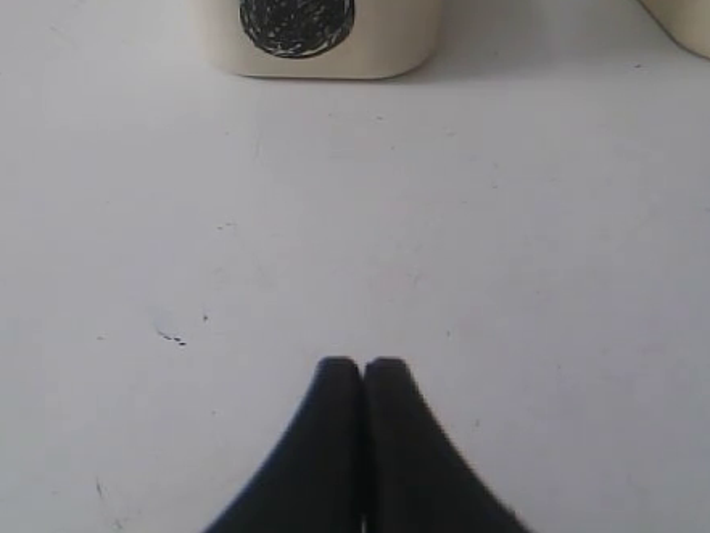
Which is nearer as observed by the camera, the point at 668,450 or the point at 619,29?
the point at 668,450

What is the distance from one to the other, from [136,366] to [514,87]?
0.947 ft

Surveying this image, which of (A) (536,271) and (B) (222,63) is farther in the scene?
(B) (222,63)

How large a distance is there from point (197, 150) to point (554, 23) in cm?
27.4

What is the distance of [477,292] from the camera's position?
35.0cm

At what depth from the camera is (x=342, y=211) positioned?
1.290ft

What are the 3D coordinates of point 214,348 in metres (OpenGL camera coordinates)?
(-0.057, -0.033, -0.326)

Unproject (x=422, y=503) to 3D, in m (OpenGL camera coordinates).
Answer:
(0.007, -0.023, -0.080)

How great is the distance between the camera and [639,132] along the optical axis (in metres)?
0.44

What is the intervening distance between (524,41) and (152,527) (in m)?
0.40

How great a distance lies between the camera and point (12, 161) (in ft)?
1.41

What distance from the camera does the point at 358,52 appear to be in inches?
18.46

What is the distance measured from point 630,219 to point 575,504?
16.5 cm

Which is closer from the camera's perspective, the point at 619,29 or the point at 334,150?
the point at 334,150

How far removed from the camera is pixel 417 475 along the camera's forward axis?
0.09m

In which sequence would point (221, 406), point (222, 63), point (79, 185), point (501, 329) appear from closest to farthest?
point (221, 406) < point (501, 329) < point (79, 185) < point (222, 63)

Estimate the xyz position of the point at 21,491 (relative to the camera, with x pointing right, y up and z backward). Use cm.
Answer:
(-11.4, -7.6, -28.0)

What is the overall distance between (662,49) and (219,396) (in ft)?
1.25

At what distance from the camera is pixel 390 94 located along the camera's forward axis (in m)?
0.48

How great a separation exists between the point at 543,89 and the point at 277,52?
16.4cm

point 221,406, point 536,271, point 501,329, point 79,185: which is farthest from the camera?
point 79,185

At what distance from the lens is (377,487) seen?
8.7cm

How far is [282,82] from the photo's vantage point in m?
0.49
